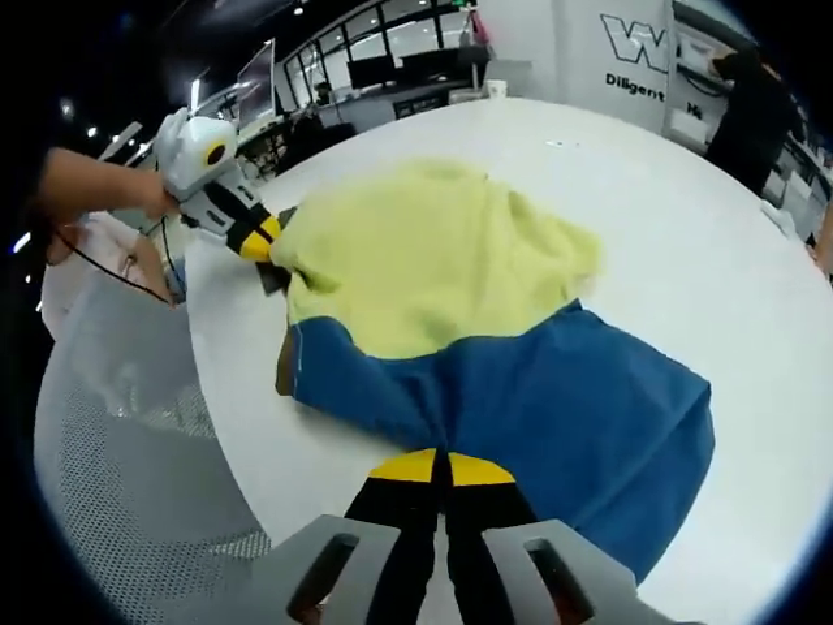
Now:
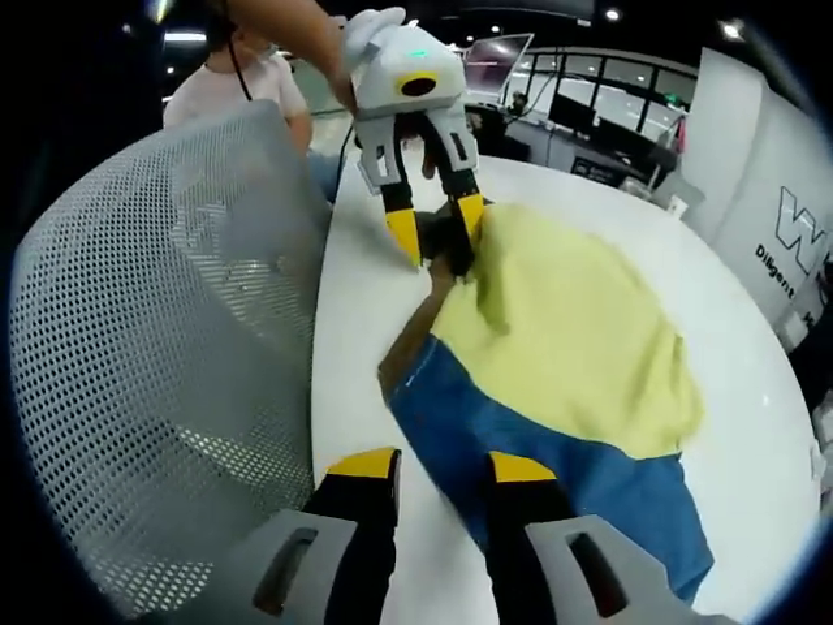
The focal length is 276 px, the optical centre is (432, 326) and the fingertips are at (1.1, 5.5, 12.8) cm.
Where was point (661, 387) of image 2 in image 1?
[515, 249]
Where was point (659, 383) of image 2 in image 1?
[508, 247]
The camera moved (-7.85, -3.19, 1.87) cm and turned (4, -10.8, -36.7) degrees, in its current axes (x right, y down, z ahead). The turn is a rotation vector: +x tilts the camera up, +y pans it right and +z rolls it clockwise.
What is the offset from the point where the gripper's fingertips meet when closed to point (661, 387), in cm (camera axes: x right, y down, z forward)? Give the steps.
Match in image 1: (515, 249)
Lens distortion: too large to triangulate
Estimated depth ≈ 15.5 cm
Right of the camera ≈ 17.8 cm
Down from the camera ≈ 4.8 cm
From the fingertips = (right, down, depth) - fingertips = (17.8, 4.8, 15.5) - (1.1, 5.5, 12.8) = (16.7, -0.7, 2.7) cm
Would the fingertips close on that exact spot? no
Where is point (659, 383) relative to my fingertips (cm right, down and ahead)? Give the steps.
Match in image 1: (508, 247)
Lens distortion: too large to triangulate
Estimated depth ≈ 15.6 cm
Right of the camera ≈ 17.5 cm
Down from the camera ≈ 4.4 cm
From the fingertips = (right, down, depth) - fingertips = (17.5, 4.4, 15.6) - (1.1, 5.5, 12.8) = (16.4, -1.1, 2.8) cm
Would the fingertips close on that exact spot? no
